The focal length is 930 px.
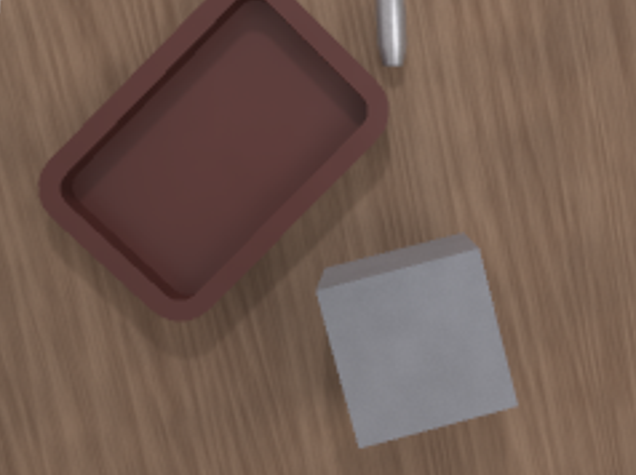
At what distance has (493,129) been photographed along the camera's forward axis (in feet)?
1.057

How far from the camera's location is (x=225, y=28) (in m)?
0.321

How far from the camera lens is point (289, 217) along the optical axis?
12.34 inches

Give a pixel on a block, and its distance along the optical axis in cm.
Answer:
[415, 340], 28.0 cm

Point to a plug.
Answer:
(391,14)

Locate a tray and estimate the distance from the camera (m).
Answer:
[215, 148], 0.325 m

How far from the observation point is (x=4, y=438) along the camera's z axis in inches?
13.52

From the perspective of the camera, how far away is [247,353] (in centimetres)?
33.5
